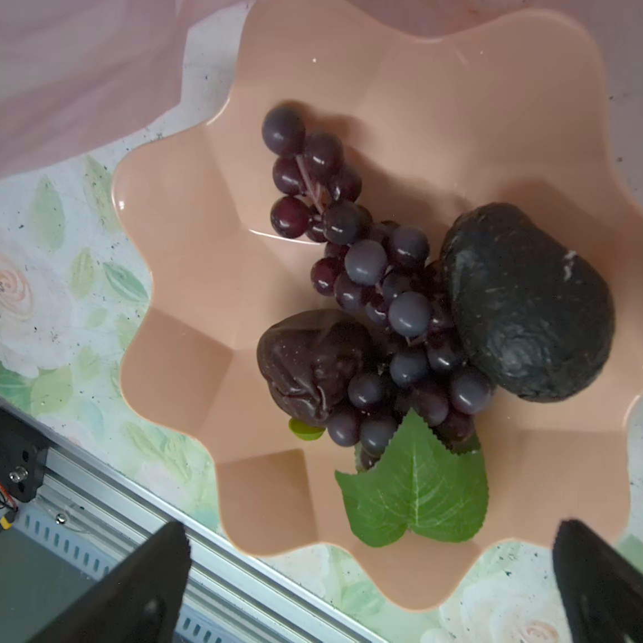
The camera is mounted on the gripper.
Operator: Is the dark avocado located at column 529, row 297 more than 4.3 in in width? Format: JSON
Robot: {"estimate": false}
Operator: Toward the dark avocado located at column 529, row 297, how far does the rigid peach-pink faceted bowl located at column 466, row 118 need to go in each camera direction: left/right, up/down, forward/back? (in inches) Use signs: + is left and up and forward. Format: JSON
Robot: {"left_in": -0.7, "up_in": -2.6, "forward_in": -0.7}
